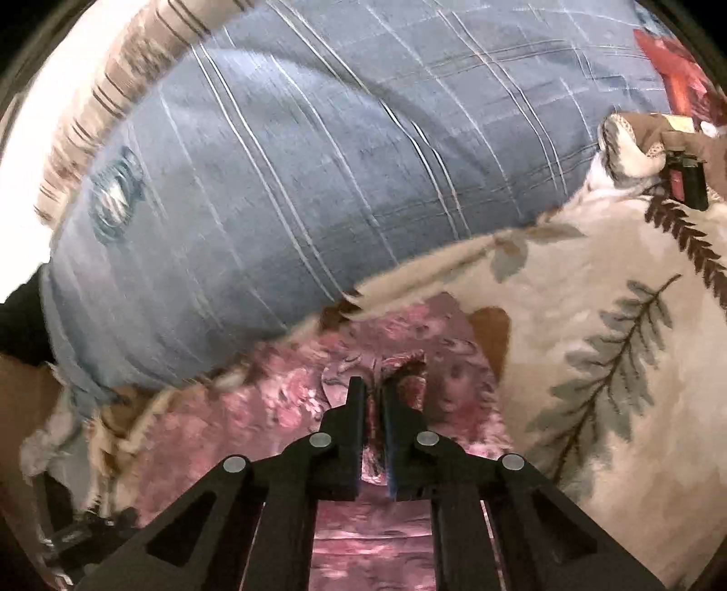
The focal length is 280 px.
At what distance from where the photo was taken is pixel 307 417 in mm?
191

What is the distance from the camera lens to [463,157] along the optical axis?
243 mm

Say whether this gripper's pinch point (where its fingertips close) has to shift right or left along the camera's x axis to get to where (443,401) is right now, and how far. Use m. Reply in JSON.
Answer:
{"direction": "right", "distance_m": 0.043}

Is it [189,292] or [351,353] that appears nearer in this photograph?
[351,353]

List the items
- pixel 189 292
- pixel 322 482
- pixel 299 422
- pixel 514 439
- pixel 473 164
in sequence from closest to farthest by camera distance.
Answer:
pixel 322 482 → pixel 514 439 → pixel 299 422 → pixel 473 164 → pixel 189 292

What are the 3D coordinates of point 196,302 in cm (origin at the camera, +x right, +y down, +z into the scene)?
(-22.1, -0.9, 31.4)

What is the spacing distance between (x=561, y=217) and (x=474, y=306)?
0.562 ft

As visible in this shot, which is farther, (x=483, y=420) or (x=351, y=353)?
(x=351, y=353)

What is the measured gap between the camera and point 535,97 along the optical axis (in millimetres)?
211

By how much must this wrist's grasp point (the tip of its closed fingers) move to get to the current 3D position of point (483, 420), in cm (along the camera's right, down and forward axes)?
(6.0, 2.2, 0.1)

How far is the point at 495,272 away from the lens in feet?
0.783

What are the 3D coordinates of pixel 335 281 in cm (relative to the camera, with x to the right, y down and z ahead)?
(-3.5, -3.1, 30.5)

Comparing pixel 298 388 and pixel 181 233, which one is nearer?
pixel 298 388

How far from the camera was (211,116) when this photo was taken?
9.18 inches

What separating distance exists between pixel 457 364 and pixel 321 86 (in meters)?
0.289

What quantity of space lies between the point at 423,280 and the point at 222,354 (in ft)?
0.921

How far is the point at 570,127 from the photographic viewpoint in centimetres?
22.3

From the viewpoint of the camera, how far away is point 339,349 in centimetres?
23.2

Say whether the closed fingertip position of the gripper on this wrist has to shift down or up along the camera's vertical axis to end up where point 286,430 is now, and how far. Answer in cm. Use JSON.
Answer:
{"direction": "down", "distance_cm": 5.5}

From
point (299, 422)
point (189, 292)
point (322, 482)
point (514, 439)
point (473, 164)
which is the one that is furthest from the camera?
point (189, 292)

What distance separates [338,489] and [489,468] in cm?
4.2

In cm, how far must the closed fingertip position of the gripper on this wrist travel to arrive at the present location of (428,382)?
5.2

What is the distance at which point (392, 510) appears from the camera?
121mm

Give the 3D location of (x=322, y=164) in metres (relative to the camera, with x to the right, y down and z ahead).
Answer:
(-0.045, -0.146, 0.252)

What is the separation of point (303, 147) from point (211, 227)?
0.140m

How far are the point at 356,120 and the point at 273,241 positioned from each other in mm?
155

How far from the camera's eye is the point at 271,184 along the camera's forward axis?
26.3 centimetres
